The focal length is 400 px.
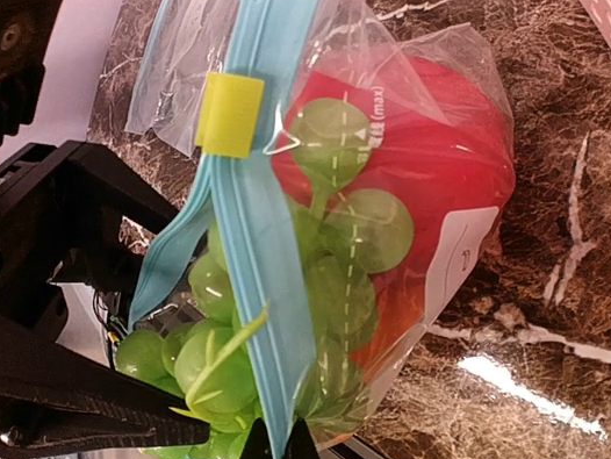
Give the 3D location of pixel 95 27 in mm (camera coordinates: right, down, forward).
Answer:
(-319, -316, 502)

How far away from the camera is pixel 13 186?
0.107 m

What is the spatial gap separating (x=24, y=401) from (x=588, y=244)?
8.22 inches

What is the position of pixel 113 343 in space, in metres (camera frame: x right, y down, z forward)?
(-0.223, 0.134, 0.415)

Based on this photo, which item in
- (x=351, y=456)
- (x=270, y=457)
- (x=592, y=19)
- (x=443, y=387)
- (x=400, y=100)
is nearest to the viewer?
(x=270, y=457)

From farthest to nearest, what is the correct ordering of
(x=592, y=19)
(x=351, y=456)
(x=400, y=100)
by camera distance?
(x=351, y=456)
(x=592, y=19)
(x=400, y=100)

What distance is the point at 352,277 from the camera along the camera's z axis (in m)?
0.092

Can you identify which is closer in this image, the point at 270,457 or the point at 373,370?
the point at 270,457

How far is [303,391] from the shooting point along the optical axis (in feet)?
0.257

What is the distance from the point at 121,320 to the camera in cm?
39.4

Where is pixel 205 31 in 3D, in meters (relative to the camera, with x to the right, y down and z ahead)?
(-0.087, -0.176, 0.316)

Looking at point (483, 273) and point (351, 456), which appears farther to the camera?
point (351, 456)

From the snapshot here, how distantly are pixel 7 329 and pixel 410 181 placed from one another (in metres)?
0.106

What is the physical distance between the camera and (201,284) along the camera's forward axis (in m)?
0.088

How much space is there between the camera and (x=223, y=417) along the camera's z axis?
0.296 feet

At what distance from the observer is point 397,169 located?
9.8 cm

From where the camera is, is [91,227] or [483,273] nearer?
[91,227]

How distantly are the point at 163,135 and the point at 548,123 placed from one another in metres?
0.298

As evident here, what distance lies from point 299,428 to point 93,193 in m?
0.105

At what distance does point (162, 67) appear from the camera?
0.359 m

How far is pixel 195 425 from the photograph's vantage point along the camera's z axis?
0.090m

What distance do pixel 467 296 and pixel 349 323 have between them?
101mm
